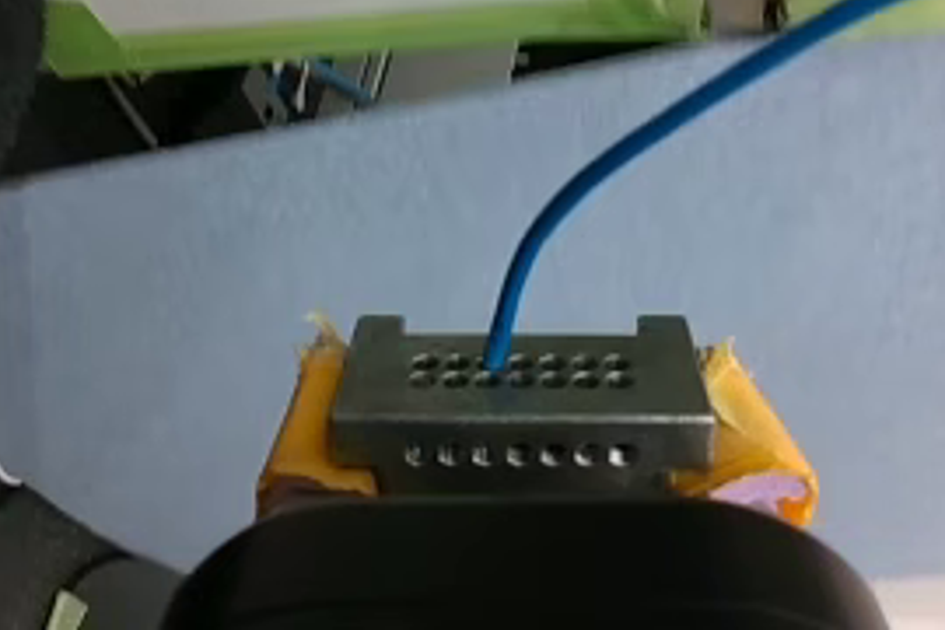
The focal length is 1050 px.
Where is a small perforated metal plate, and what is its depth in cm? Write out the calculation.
Pixel: (593, 418)
Edges: (337, 404), (708, 404)
Size in pixels = 708 - 337 = 371 px
Physical size: about 4.0 cm
Distance = focal length * physical size / size in pixels = 1050 * 4.0 / 371 = 11.3 cm
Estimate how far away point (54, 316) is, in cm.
58.5
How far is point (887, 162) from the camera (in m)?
0.472
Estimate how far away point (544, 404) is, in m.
0.112
